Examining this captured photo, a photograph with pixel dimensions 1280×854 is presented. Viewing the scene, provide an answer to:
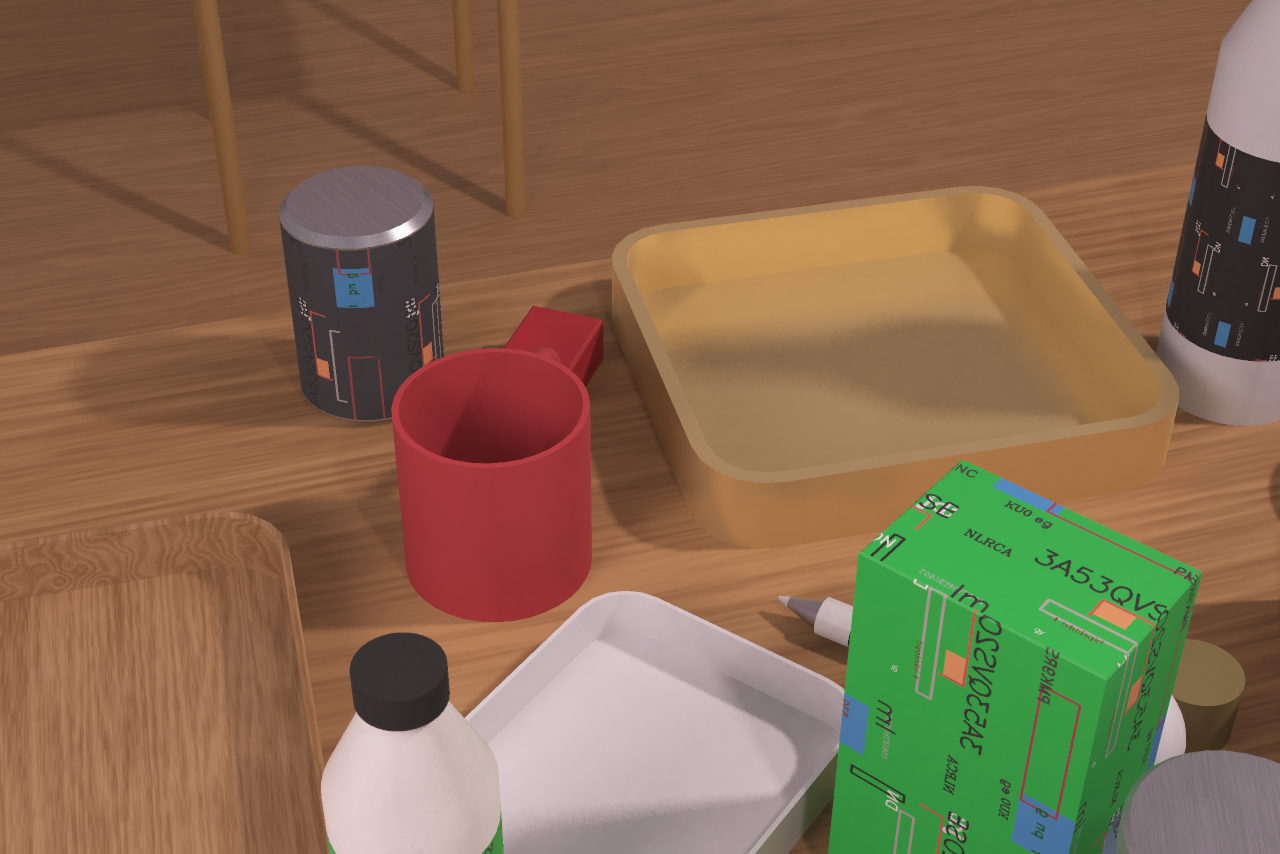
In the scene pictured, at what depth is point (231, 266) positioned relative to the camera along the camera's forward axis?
2541 millimetres

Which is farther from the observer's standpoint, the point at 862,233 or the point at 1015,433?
the point at 862,233

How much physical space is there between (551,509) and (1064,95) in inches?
90.45

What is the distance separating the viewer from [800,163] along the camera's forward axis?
108.88 inches

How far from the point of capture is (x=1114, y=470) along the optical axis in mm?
906

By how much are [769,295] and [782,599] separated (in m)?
0.25

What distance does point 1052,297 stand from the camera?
3.380 ft

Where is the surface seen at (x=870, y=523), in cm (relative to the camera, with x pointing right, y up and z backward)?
(10.8, -4.5, -88.7)

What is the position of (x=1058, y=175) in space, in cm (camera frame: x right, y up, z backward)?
(60.4, 36.3, -274.2)

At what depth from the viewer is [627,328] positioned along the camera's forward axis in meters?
0.98

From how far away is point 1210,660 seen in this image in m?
0.78

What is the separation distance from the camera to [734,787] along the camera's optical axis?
0.76 metres

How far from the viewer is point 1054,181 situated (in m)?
2.73

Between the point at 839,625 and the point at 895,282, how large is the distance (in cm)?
29.1

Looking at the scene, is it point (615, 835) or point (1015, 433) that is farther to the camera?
point (1015, 433)

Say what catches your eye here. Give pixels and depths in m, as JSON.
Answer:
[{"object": "bottle", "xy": [409, 761], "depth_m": 0.586}, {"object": "mug", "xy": [494, 512], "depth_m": 0.803}]

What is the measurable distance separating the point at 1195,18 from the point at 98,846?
2.79 meters

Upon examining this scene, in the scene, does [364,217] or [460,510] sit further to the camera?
[364,217]
